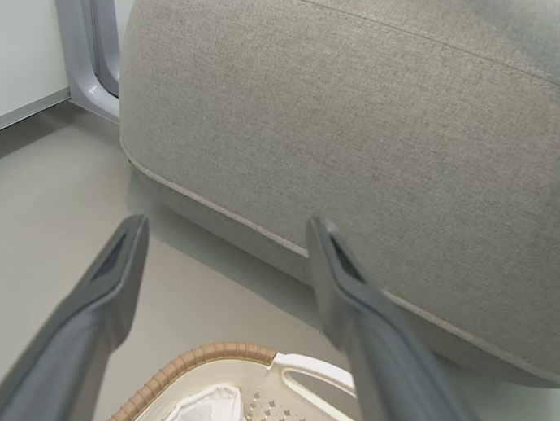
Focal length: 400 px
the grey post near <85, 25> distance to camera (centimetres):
62.5
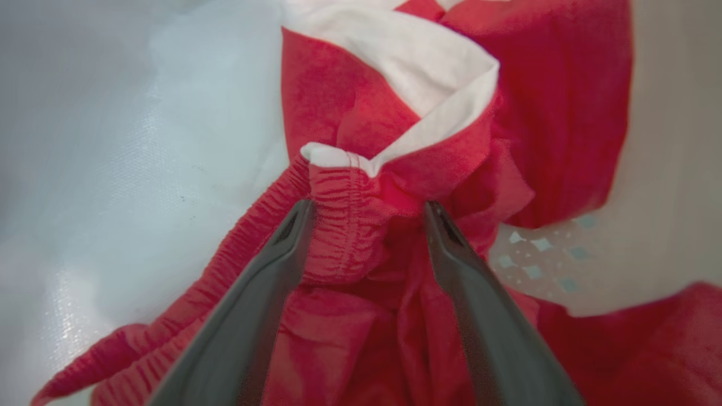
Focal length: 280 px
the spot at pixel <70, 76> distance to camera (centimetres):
11.0
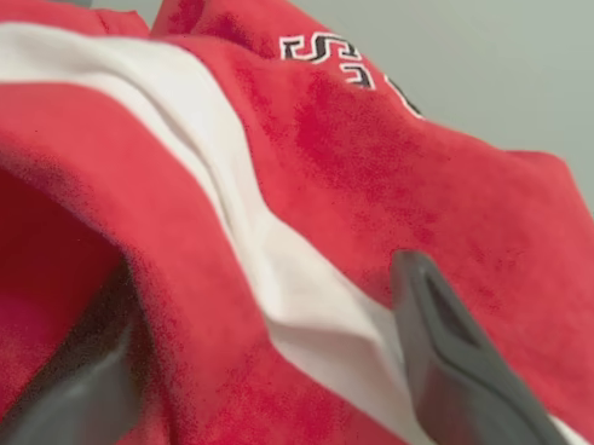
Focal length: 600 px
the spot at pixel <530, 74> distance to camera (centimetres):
74.1
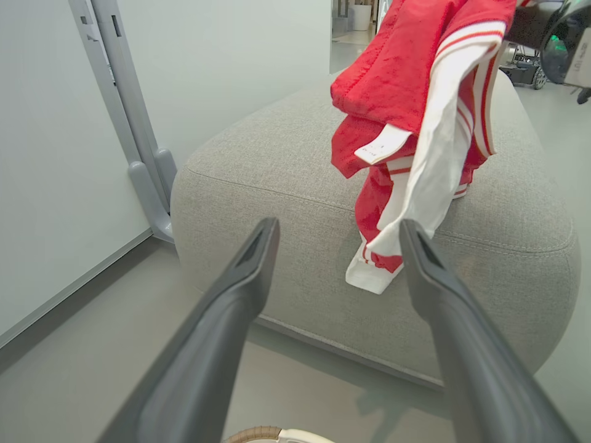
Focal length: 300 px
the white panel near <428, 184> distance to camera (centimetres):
15.6
